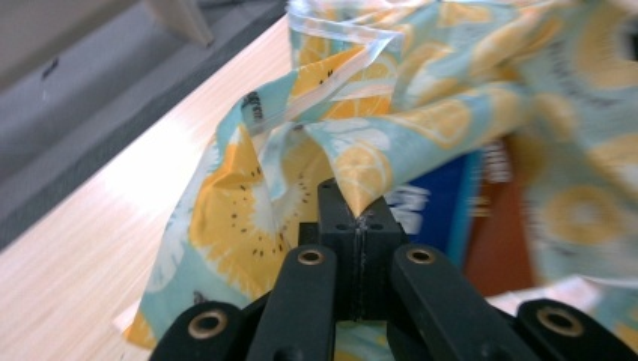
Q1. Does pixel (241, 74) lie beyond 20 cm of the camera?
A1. Yes.

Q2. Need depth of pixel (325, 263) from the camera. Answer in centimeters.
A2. 7.0

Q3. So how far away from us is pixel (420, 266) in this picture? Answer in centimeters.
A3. 6.9

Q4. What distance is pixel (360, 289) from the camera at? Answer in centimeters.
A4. 8.3

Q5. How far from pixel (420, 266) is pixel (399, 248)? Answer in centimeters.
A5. 0.8

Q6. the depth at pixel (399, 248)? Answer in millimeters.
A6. 75

